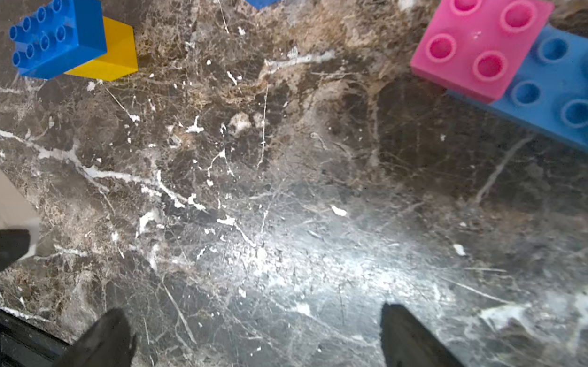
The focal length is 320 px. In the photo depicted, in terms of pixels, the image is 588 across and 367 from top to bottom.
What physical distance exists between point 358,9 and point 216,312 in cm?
19.6

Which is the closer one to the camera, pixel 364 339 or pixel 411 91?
pixel 411 91

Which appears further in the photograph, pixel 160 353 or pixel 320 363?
pixel 160 353

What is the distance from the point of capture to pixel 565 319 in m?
0.15

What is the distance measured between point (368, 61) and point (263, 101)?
0.205 ft

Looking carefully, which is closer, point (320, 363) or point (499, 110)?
point (499, 110)

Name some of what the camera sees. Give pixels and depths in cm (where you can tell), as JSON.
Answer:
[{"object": "long blue brick", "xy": [567, 93], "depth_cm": 12.5}, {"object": "yellow brick", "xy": [111, 51]}, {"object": "pink brick", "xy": [482, 36], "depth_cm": 11.4}]

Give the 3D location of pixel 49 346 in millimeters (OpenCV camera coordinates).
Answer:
(-236, 145, 295)

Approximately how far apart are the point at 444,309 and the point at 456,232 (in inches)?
1.41

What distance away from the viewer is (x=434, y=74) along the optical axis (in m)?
0.12

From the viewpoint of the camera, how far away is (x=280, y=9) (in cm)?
17.5

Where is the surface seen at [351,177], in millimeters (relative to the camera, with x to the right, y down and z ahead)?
(30, -4, 176)

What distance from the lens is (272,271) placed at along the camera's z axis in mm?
200

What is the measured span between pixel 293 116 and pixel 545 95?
0.355 feet

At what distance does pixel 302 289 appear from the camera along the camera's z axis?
0.20 meters

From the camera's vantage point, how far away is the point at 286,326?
20.2cm

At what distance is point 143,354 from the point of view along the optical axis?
251mm

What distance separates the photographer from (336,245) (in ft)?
0.60
